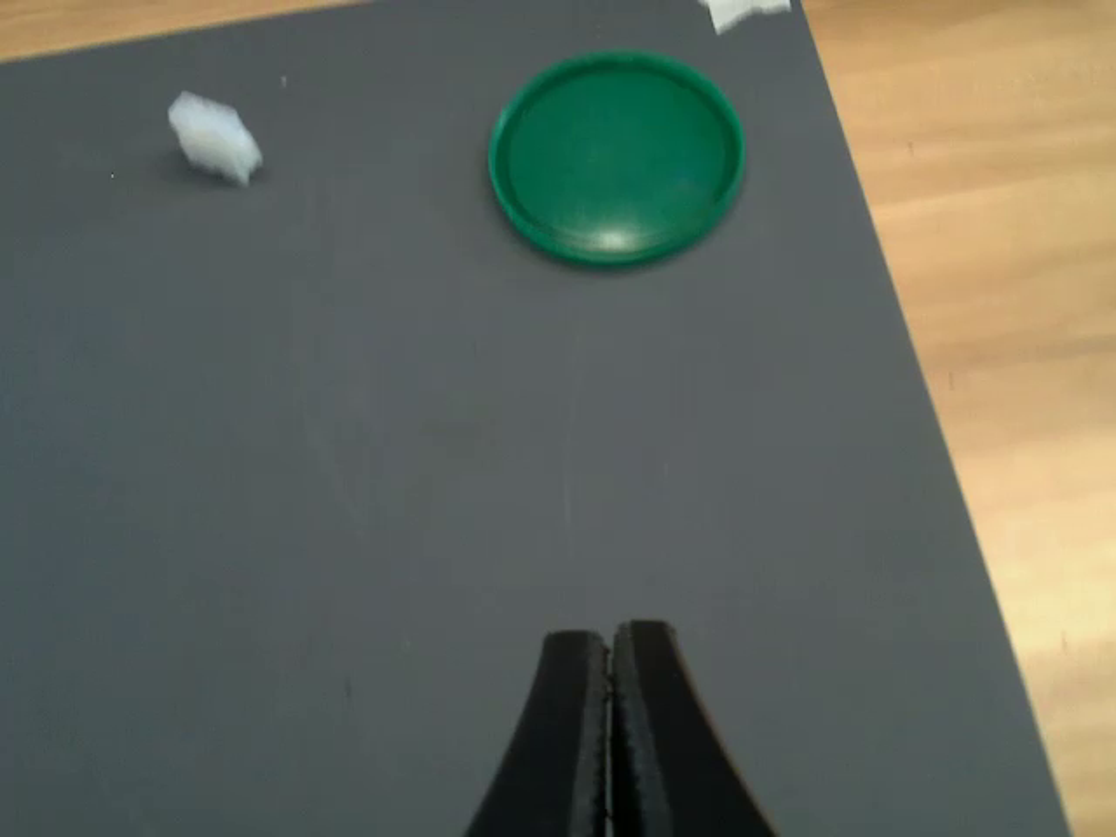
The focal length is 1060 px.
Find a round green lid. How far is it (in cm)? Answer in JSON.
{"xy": [614, 154], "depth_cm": 37.3}
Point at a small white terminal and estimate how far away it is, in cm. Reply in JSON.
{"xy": [215, 136], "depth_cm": 36.6}
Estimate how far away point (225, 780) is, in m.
0.292
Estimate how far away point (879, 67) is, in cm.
38.5
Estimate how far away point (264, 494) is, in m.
0.328
